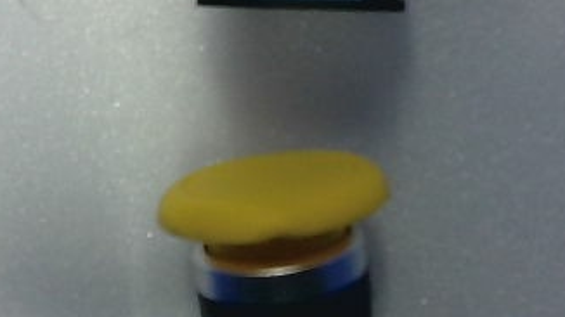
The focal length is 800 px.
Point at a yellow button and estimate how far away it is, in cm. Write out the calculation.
Location: (255, 200)
Endpoints: (160, 209), (386, 185)
Size in the image = √((386 - 160)² + (209 - 185)²) = 227 px
Physical size ≈ 4.1 cm
Distance = focal length × physical size / size in the image = 800 × 4.1 / 227 = 14.4 cm
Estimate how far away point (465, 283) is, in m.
0.158
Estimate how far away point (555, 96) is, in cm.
15.5
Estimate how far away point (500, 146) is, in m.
0.156
